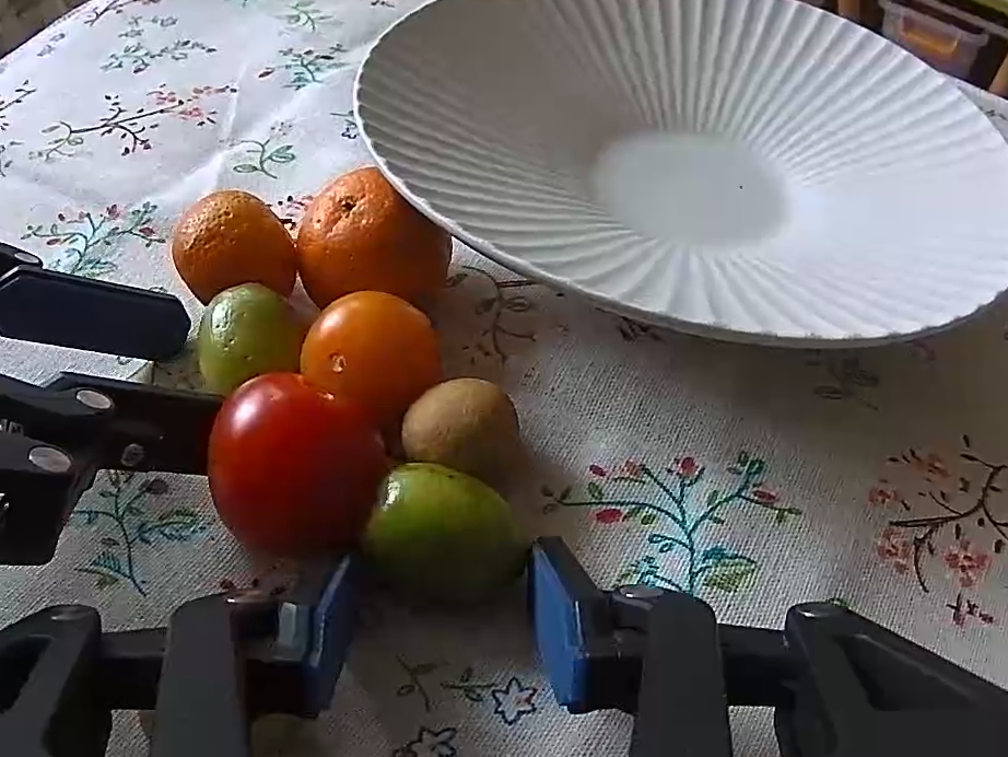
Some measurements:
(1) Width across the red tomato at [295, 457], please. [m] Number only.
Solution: 0.033
